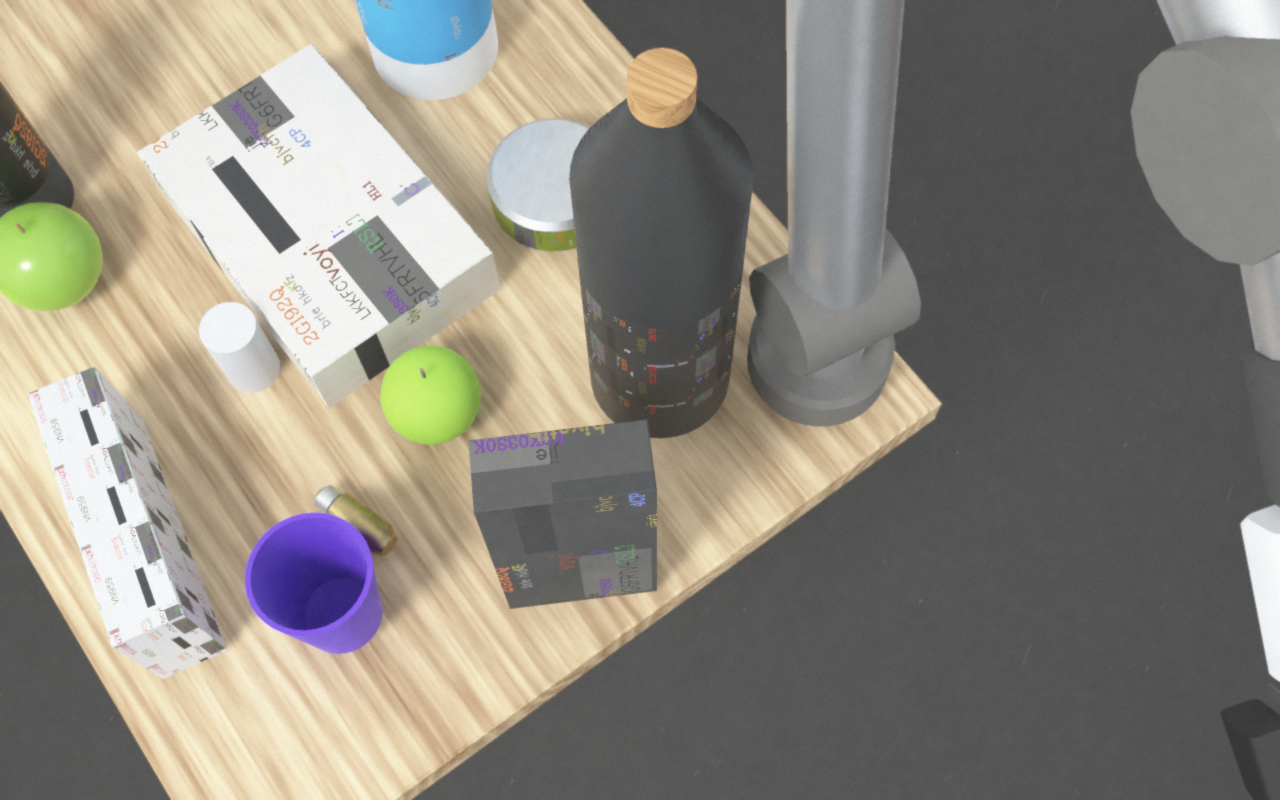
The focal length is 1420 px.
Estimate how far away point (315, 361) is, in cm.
84.1
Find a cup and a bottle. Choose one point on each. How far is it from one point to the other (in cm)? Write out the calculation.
Cup: at (315, 582), depth ≈ 82.9 cm
Bottle: at (661, 248), depth ≈ 65.7 cm
Difference in the image plane ≈ 26.7 cm
Depth difference = 82.9 − 65.7 = 17.2 cm
Total distance = √(difference in the image plane² + depth difference²) = √(26.7² + 17.2²) = 31.8 cm
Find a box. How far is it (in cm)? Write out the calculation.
Position in the image: (322, 223)
Edges: (234, 286), (405, 153)
Apparent size = √((405 − 234)² + (286 − 153)²) = 217 px
Physical size ≈ 13.6 cm
Distance = focal length × physical size / apparent size = 1420 × 13.6 / 217 = 89.0 cm
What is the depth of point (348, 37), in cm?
99.4
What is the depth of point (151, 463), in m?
0.84
